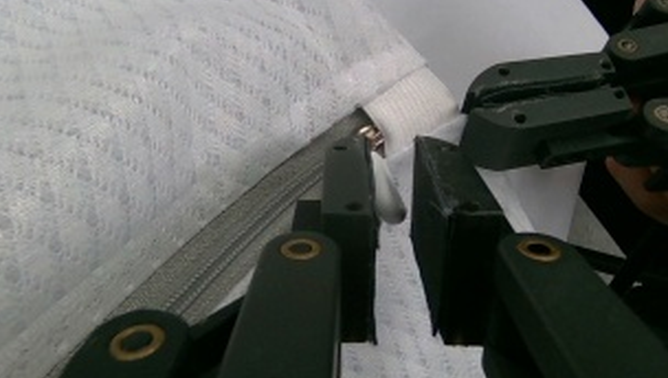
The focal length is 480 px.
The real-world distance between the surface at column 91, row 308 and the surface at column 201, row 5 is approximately 7.9 cm.
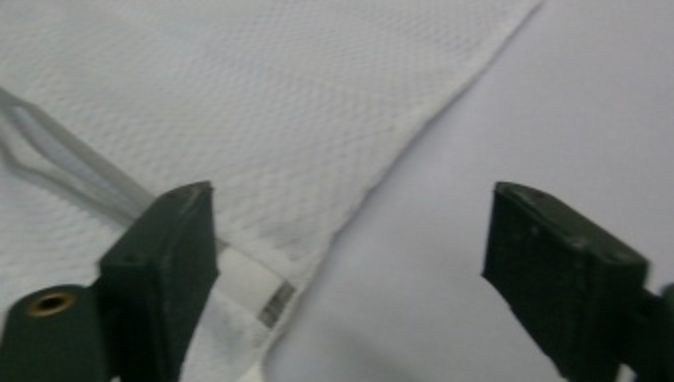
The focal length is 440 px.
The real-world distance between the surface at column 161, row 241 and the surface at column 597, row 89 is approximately 23.4 cm.
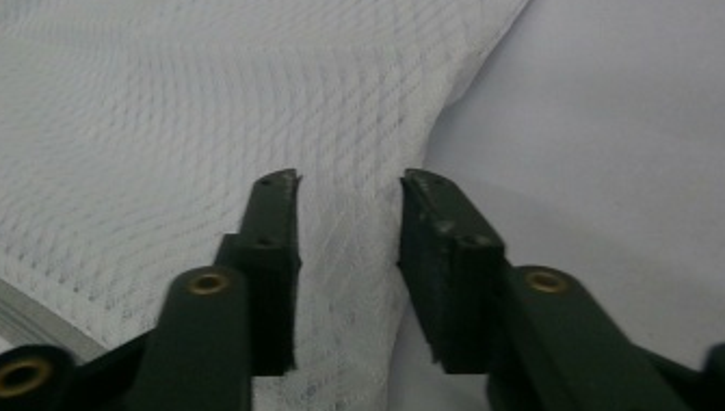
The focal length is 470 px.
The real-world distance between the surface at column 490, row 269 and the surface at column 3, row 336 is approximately 16.2 cm.
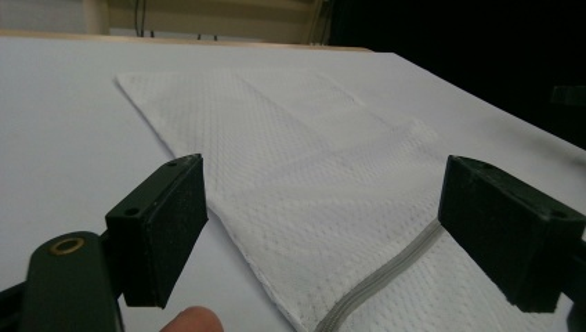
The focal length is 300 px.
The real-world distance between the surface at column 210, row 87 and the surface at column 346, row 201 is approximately 21.6 cm.
